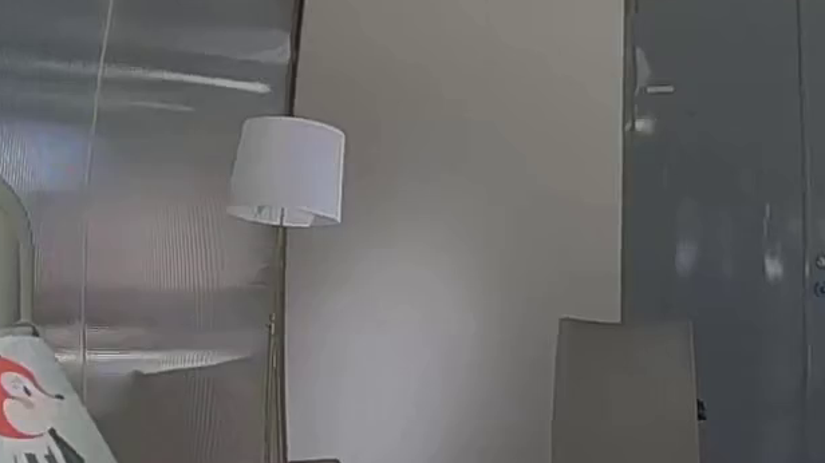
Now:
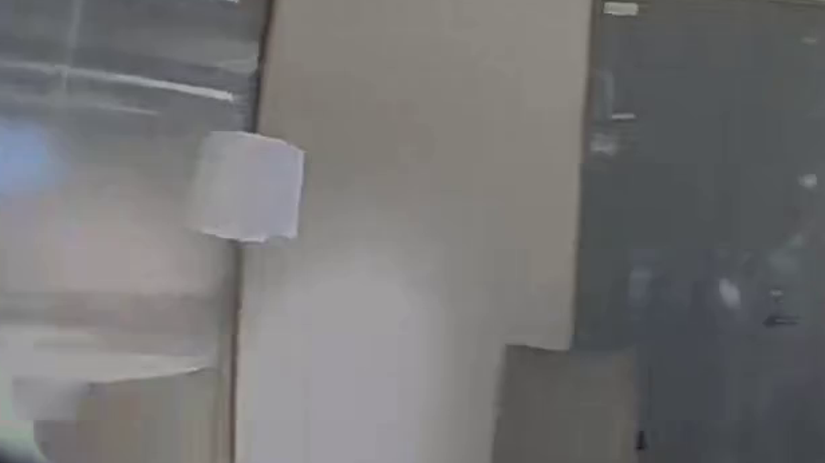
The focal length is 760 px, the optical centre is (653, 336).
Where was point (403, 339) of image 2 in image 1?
[451, 321]
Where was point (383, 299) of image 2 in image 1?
[429, 281]
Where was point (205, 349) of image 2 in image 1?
[252, 338]
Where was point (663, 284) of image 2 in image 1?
[710, 257]
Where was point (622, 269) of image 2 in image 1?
[668, 243]
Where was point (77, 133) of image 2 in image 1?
[116, 126]
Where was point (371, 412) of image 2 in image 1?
[421, 396]
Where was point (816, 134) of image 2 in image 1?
out of view
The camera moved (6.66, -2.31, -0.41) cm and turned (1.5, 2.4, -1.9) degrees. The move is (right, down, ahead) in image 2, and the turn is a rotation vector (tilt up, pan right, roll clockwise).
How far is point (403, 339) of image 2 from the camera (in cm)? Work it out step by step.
Match in image 1: (451, 321)
Lens distortion: too large to triangulate
Depth by eye ≈ 279.6 cm
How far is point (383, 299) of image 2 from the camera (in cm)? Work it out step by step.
Match in image 1: (429, 281)
Lens distortion: too large to triangulate
Depth by eye ≈ 279.4 cm
